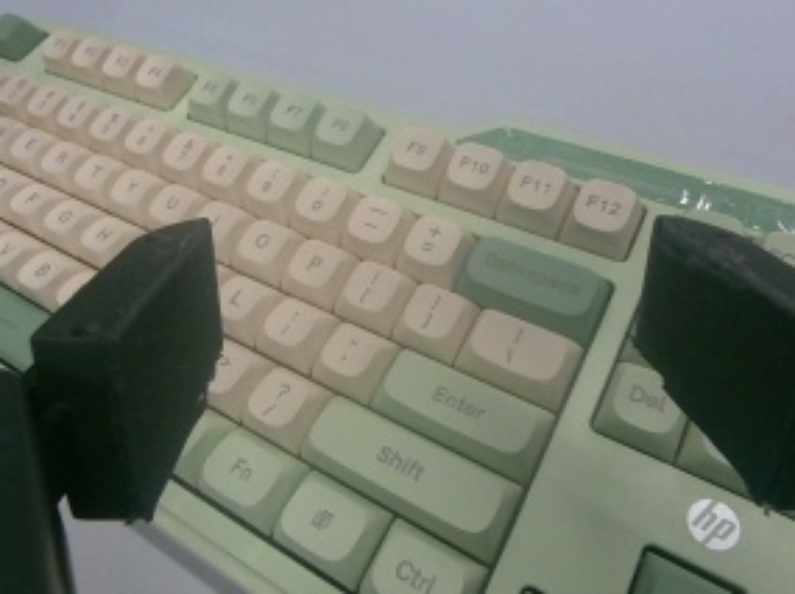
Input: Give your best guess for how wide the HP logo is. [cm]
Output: 1.0 cm
